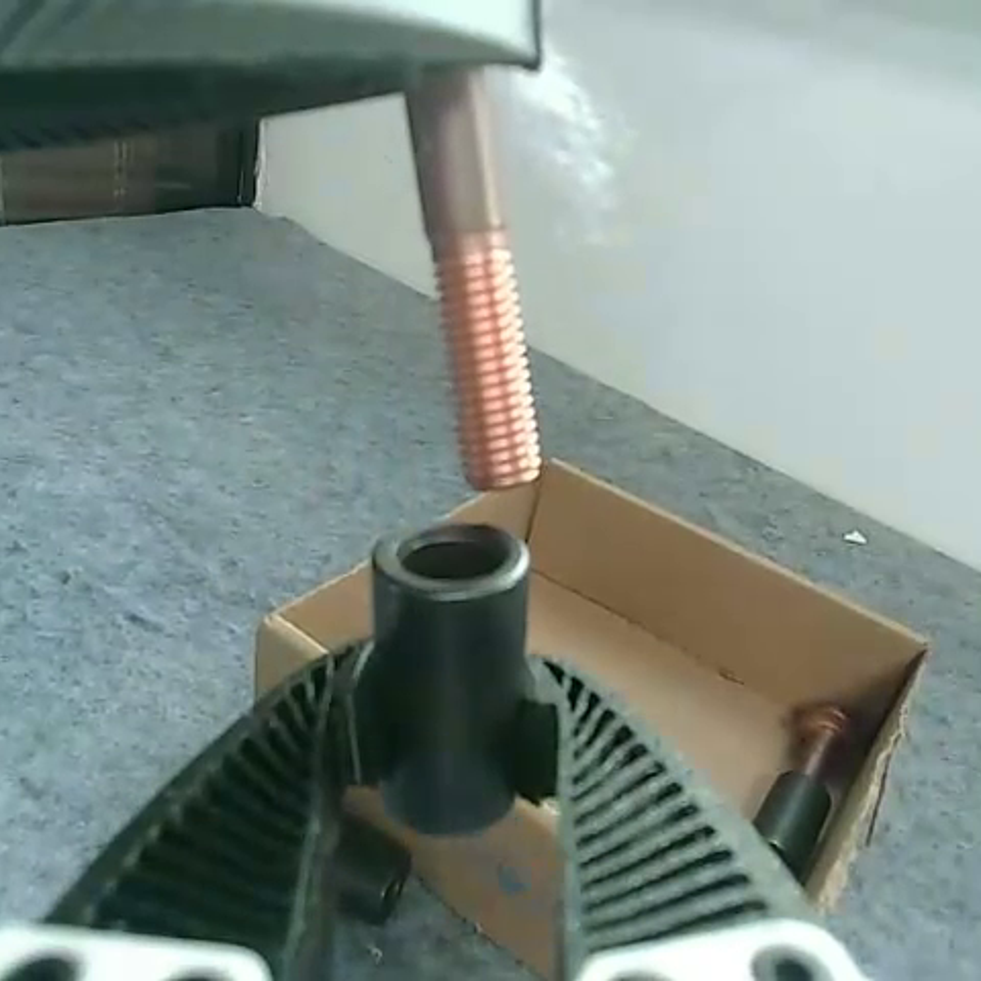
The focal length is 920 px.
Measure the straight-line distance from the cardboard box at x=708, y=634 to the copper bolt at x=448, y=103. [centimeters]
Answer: about 27.0 cm
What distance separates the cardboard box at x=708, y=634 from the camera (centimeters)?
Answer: about 34.2 cm
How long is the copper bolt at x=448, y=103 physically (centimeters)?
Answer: about 4.7 cm
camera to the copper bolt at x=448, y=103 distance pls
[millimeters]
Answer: about 104 mm
